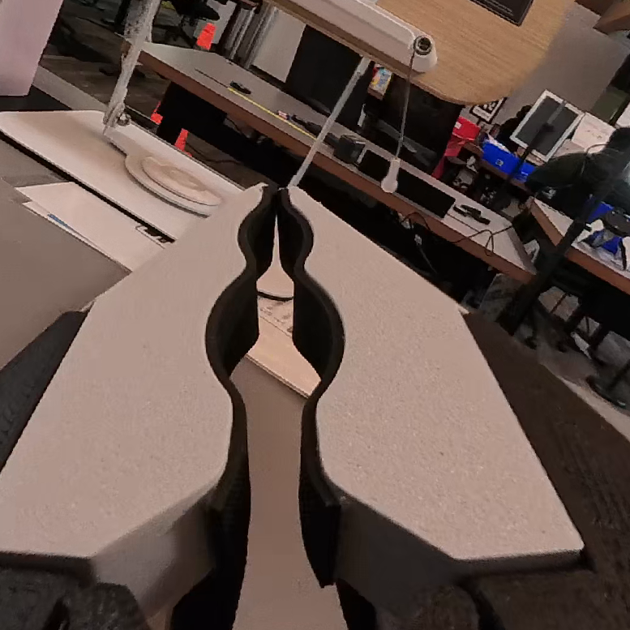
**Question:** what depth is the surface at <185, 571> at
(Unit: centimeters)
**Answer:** 7.5 cm

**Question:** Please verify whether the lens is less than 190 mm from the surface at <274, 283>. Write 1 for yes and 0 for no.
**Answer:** 0

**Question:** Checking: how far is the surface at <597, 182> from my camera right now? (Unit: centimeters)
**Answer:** 280.4 cm

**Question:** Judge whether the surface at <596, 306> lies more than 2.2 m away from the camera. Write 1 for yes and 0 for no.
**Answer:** 0

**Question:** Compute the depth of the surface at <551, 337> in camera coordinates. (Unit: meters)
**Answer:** 4.101 m

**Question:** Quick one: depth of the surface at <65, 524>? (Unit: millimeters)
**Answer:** 69 mm

